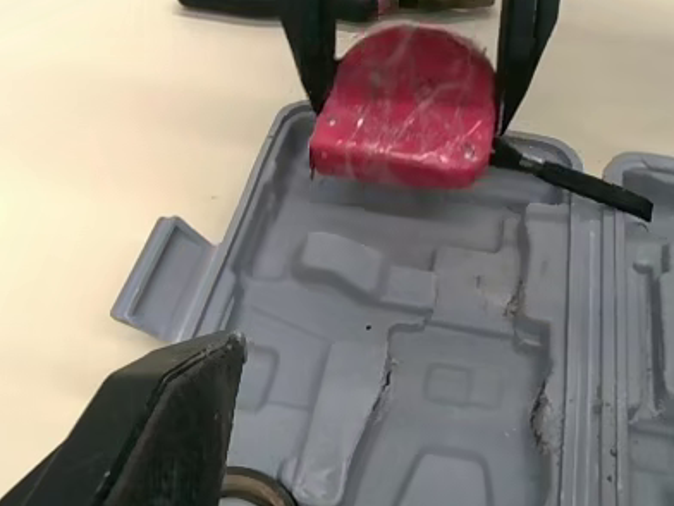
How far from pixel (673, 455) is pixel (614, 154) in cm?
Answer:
Estimated: 13.5 cm.
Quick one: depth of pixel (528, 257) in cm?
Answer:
Pixel (528, 257) sits about 23.2 cm away.
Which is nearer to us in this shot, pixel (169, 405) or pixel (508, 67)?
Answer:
Pixel (169, 405), I think.
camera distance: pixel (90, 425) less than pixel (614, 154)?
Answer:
Yes.
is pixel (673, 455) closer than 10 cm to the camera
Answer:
No.
